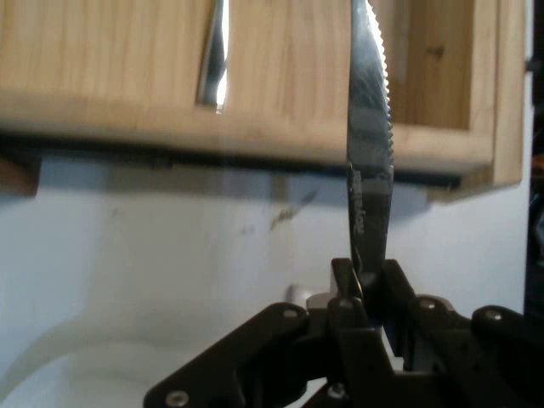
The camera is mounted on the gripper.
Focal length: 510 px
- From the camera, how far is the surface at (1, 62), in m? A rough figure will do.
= 0.37
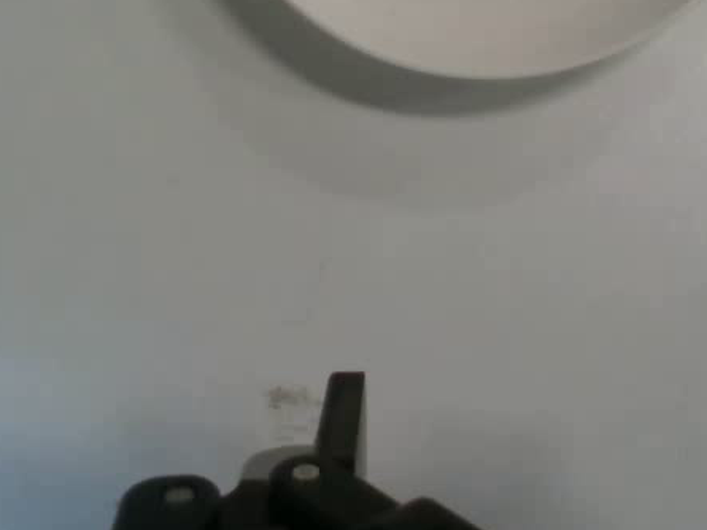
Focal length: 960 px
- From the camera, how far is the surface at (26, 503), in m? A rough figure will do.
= 0.32
